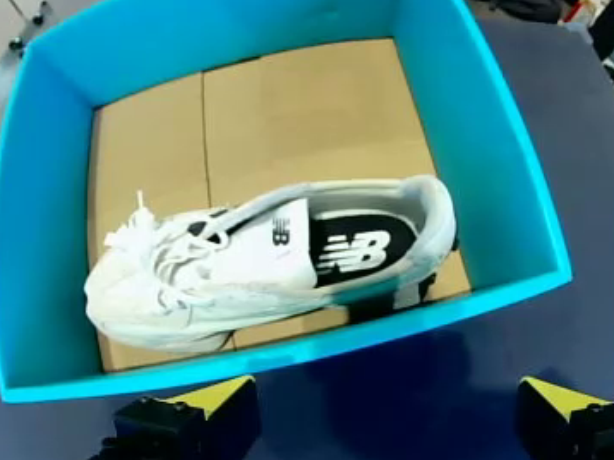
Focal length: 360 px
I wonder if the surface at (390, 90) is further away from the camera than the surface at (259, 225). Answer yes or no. Yes
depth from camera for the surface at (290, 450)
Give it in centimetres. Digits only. 27.1
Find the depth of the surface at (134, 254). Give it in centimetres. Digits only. 22.7
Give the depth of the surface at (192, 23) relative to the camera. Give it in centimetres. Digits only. 28.9
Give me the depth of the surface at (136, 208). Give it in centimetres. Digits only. 32.8
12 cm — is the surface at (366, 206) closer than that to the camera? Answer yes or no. No
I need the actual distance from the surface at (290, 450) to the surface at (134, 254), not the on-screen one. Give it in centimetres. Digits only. 20.2
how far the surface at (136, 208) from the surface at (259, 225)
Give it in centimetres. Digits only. 18.1
